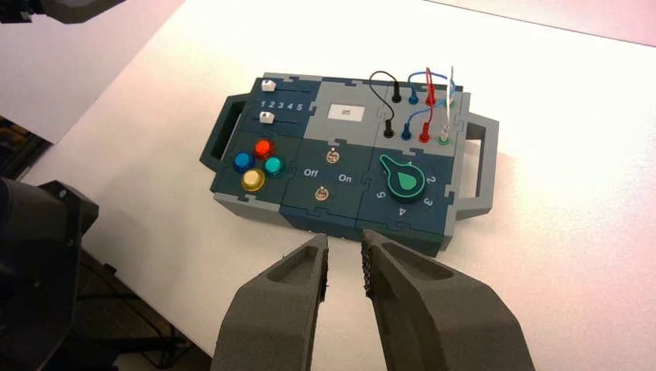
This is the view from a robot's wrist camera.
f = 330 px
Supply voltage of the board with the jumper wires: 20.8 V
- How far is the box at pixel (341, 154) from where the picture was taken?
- 0.436 meters
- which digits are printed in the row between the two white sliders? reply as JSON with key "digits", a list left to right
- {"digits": [1, 2, 3, 4, 5]}
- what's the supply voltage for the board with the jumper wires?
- 20.8 V
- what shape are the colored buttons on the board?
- round
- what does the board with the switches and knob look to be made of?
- plastic
